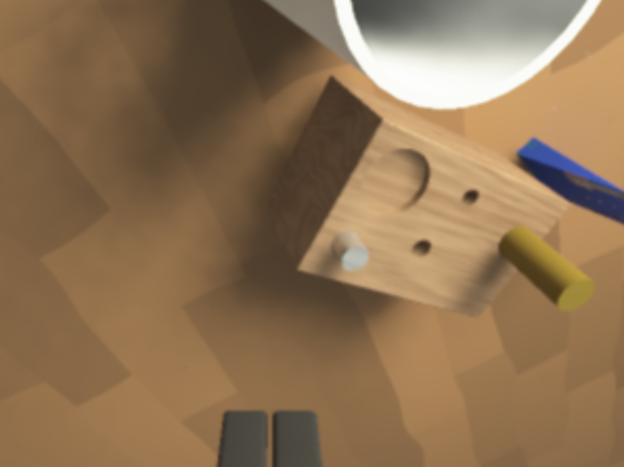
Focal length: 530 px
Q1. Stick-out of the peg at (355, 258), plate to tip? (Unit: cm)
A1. 1.2 centimeters

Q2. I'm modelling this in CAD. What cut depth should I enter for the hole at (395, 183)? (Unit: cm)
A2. 0.4 centimeters

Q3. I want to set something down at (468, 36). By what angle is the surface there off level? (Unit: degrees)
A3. 90 degrees

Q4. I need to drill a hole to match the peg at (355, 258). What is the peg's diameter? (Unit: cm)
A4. 1.1 centimeters

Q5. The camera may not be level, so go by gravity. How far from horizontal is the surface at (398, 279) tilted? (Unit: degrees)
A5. 0 degrees

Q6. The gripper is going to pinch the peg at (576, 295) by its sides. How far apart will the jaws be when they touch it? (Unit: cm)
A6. 1.6 centimeters

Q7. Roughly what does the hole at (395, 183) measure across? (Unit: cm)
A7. 2.9 centimeters

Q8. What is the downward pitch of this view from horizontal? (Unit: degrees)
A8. 53 degrees

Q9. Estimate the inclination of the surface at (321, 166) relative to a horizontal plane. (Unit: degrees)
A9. 90 degrees

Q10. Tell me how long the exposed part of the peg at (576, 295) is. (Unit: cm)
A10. 4.1 centimeters

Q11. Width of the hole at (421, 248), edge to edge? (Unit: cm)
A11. 0.9 centimeters

